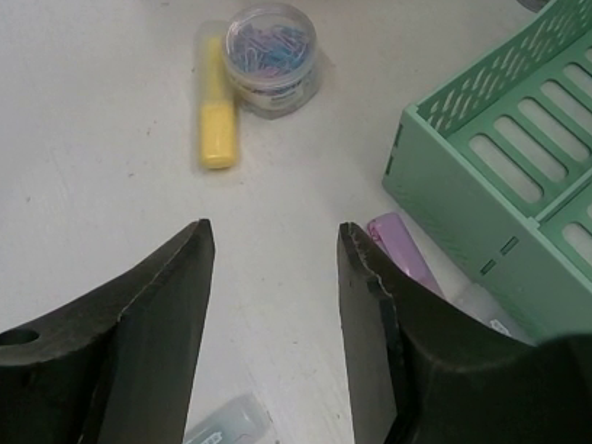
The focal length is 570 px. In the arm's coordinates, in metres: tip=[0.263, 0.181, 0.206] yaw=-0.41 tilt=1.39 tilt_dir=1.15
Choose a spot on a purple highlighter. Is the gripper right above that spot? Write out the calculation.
Purple highlighter: at (389, 231)
Going straight down, the gripper lands at: (278, 367)
Gap right in the image ≈ 0.063 m
Gap up in the image ≈ 0.073 m
Image right, in the arm's axes = (cos(yaw), sin(yaw)) = (cos(-0.41), sin(-0.41)) = (0.917, -0.399)
Image up, in the arm's axes = (-sin(yaw), cos(yaw)) = (0.399, 0.917)
Move = gap right × image right + gap up × image up = 0.063 × (0.917, -0.399) + 0.073 × (0.399, 0.917) = (0.087, 0.042) m
New position = tip + move = (0.263, 0.181) + (0.087, 0.042) = (0.350, 0.223) m
Distance to move = √(0.087² + 0.042²) = 0.097 m
Lined up (within 0.02 m)? 0.097 ≥ 0.02, so no
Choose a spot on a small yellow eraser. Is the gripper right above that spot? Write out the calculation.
Small yellow eraser: at (218, 108)
Going straight down, the gripper lands at: (278, 367)
Gap right in the image ≈ -0.043 m
Gap up in the image ≈ 0.158 m
Image right, in the arm's axes = (cos(yaw), sin(yaw)) = (cos(-0.41), sin(-0.41)) = (0.917, -0.399)
Image up, in the arm's axes = (-sin(yaw), cos(yaw)) = (0.399, 0.917)
Move = gap right × image right + gap up × image up = -0.043 × (0.917, -0.399) + 0.158 × (0.399, 0.917) = (0.024, 0.162) m
New position = tip + move = (0.263, 0.181) + (0.024, 0.162) = (0.287, 0.343) m
Distance to move = √(0.024² + 0.162²) = 0.164 m
Lined up (within 0.02 m)? 0.164 ≥ 0.02, so no
